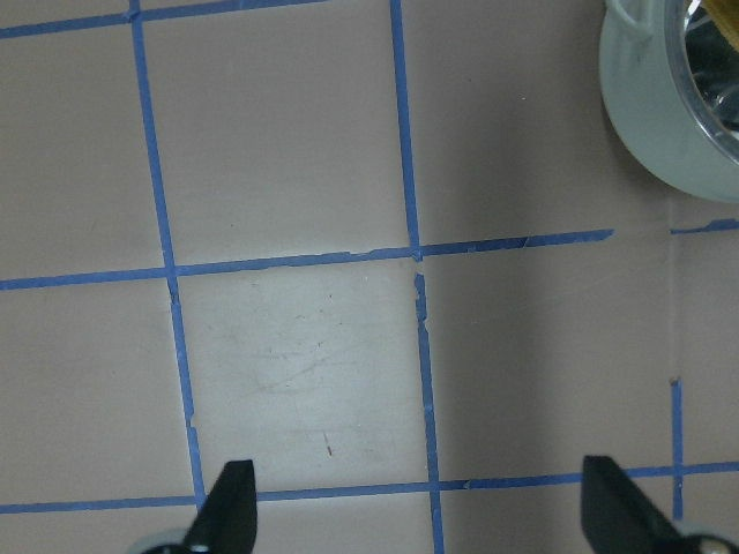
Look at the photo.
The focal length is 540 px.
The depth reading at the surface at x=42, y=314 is 20.6 inches.
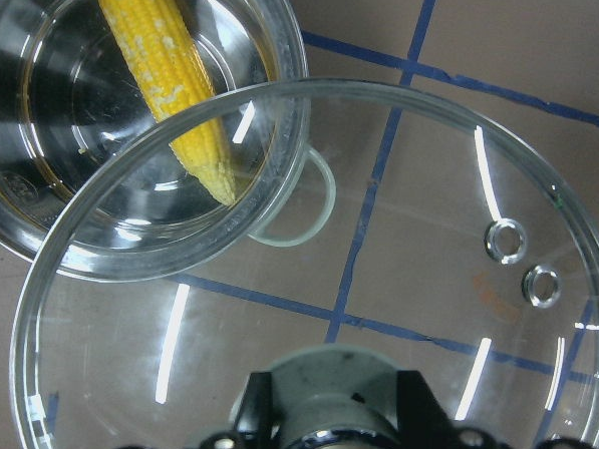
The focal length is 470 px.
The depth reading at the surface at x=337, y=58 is 16.0 inches.
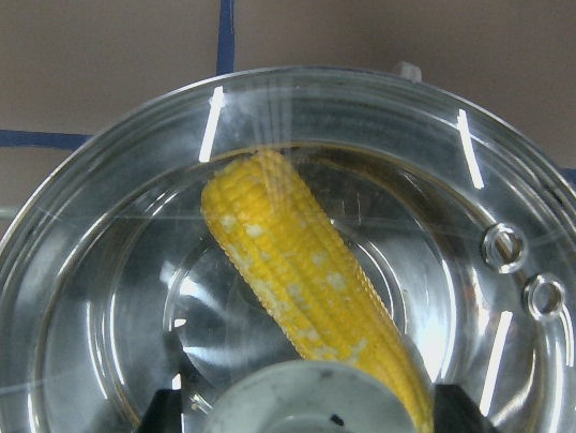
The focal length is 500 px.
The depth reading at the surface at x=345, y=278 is 8.7 inches.
